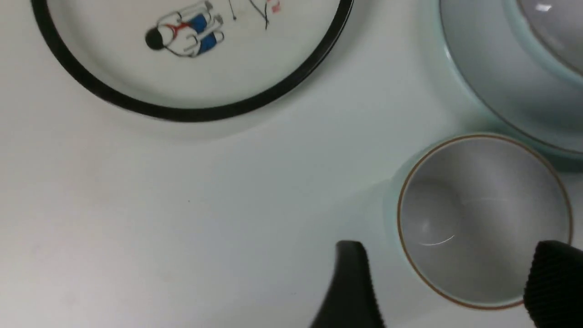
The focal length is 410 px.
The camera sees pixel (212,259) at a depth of 24.1cm.
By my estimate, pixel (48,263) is 24.0cm from the camera.
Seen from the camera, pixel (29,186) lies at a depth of 24.4cm.
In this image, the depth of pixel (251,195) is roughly 24.4cm.
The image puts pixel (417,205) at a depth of 24.3cm.
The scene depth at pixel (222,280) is 23.9cm.
